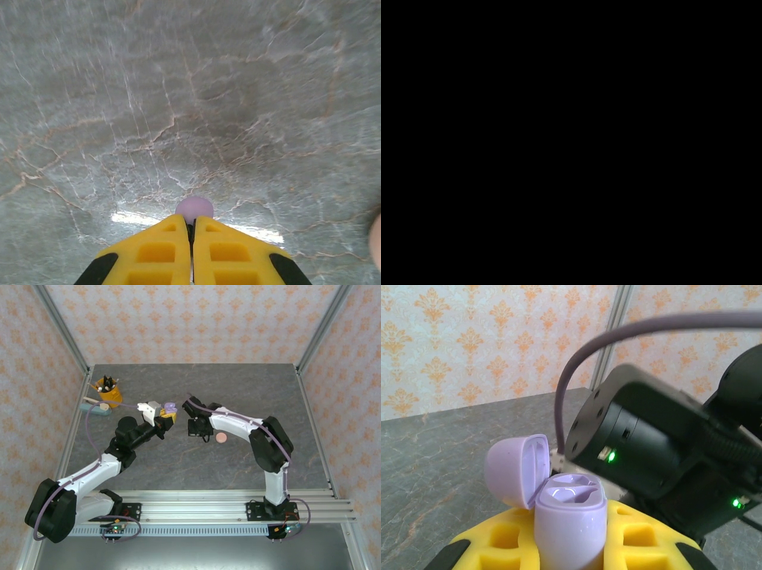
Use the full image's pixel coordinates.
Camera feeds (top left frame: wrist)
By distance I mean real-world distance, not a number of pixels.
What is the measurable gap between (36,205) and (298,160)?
163 mm

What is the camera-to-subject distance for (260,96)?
119 millimetres

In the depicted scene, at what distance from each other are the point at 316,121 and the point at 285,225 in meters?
0.058

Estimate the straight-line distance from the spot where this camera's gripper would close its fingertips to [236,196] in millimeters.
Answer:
43

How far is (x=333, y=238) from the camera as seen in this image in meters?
0.125

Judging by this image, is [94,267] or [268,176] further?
[268,176]

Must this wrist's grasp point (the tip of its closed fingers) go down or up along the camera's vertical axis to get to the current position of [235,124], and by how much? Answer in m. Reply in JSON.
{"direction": "up", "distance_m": 0.043}

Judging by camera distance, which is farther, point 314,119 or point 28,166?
point 28,166

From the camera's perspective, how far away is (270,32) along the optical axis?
11.3 cm

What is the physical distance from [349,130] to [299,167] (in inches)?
1.19

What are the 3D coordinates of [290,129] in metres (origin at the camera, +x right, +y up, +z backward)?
(0.050, 0.006, -0.119)

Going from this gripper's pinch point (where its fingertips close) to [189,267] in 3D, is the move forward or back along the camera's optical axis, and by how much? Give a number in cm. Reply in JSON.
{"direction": "back", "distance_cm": 3.6}

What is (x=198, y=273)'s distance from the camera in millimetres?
56

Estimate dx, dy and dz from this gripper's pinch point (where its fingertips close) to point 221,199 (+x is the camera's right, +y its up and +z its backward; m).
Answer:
(0.016, 0.002, -0.038)

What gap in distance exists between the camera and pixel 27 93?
0.138 meters

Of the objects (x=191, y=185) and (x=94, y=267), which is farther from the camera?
(x=191, y=185)

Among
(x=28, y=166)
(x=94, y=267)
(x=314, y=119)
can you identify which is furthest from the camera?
(x=28, y=166)

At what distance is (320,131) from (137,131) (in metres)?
0.097

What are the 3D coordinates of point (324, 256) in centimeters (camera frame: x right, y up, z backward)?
(7.3, -6.4, -12.7)

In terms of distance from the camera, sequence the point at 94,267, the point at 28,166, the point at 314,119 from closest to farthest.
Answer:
the point at 94,267 → the point at 314,119 → the point at 28,166

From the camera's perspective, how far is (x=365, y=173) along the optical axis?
0.117 m

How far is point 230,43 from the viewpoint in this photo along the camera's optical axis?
117 millimetres

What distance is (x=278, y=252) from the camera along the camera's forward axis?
6.4cm

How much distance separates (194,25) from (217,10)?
0.043ft

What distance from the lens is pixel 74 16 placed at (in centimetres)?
12.6

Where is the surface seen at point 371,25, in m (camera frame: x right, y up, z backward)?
(0.082, 0.053, -0.106)
